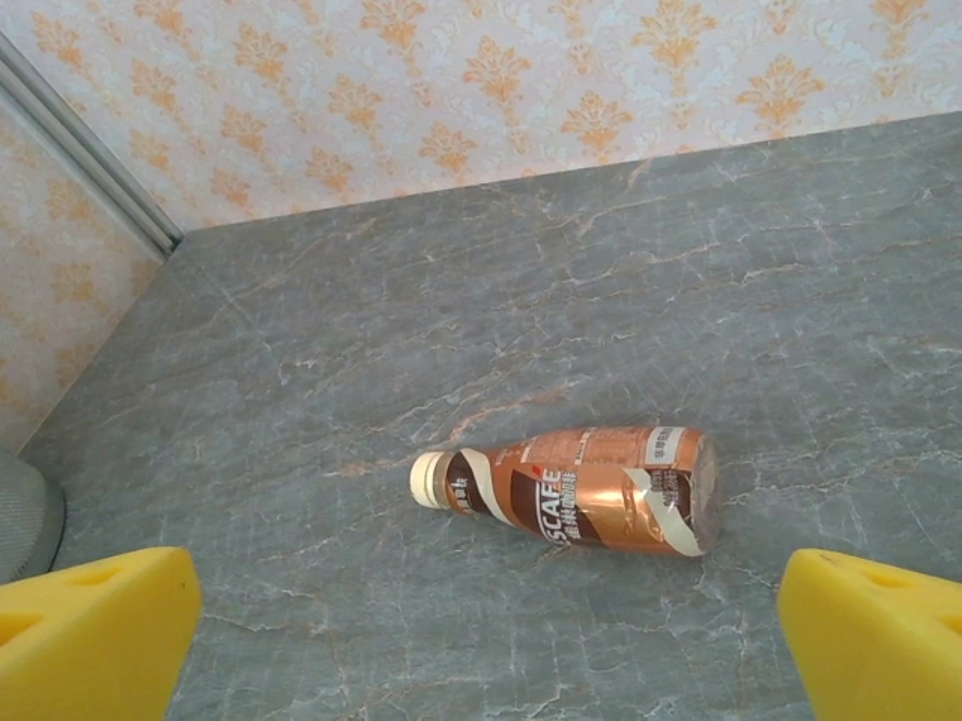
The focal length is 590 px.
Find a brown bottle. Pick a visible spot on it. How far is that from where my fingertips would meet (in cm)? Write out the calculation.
Where the fingertips would meet: at (489, 576), depth ≈ 9.3 cm
Brown bottle: at (626, 488), depth ≈ 25.9 cm
Forward = object depth - fingertip depth = 25.9 - 9.3 = 16.6 cm
Right of the fingertips ≈ 6.1 cm
Down from the fingertips ≈ 2.4 cm
Distance = √(forward² + right² + down²) = √(16.6² + 6.1² + 2.4²) = 17.8 cm
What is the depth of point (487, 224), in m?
0.522
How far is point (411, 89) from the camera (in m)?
0.520
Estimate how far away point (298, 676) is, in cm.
31.8
